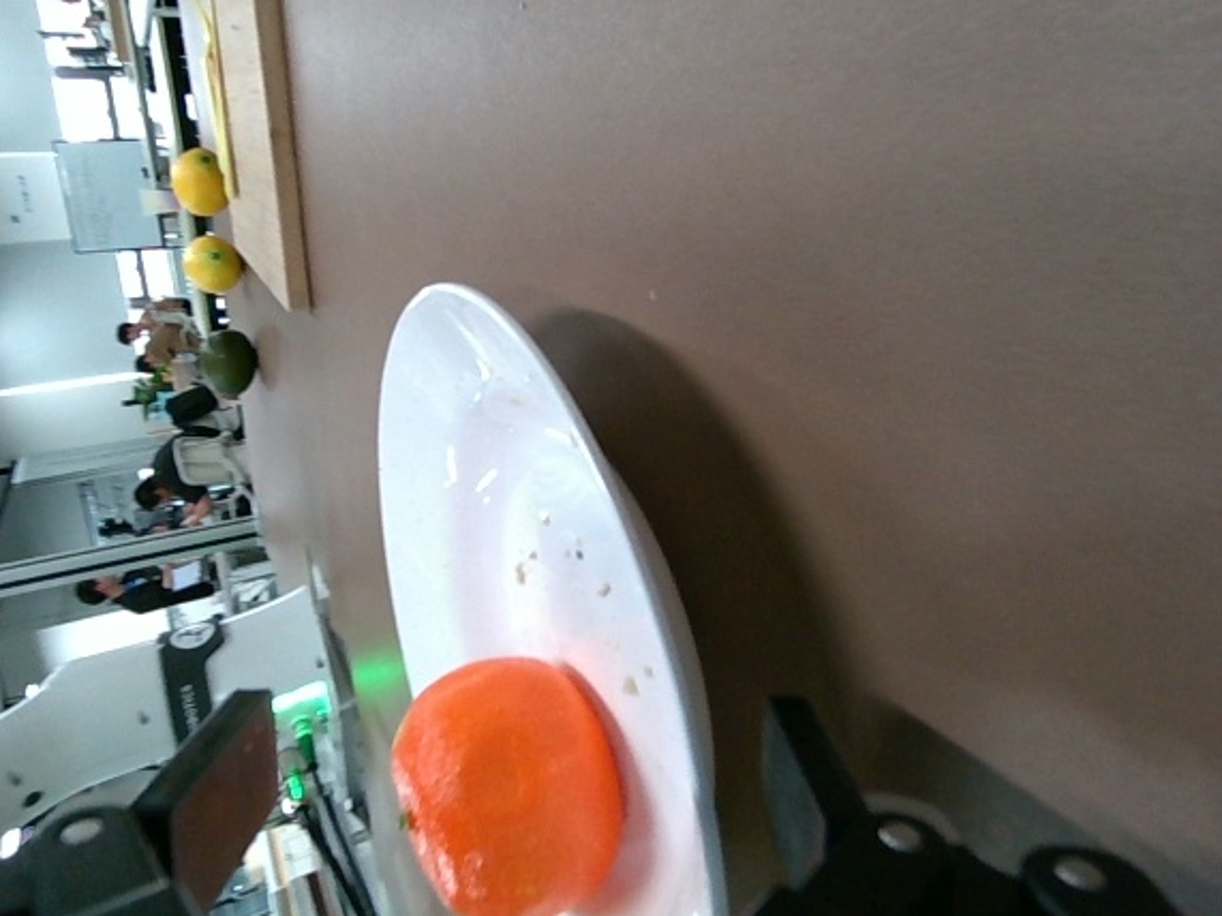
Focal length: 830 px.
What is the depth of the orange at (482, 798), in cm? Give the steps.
Physical size ≈ 5.9 cm
Edge pixels: (406, 819), (614, 762)
Apparent size = √((614 − 406)² + (819 − 762)²) = 216 px
Depth = focal length × physical size ÷ apparent size = 830 × 5.9 ÷ 216 = 22.7 cm
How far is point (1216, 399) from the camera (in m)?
0.091
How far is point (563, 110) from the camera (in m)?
0.215
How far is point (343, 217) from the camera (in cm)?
46.2
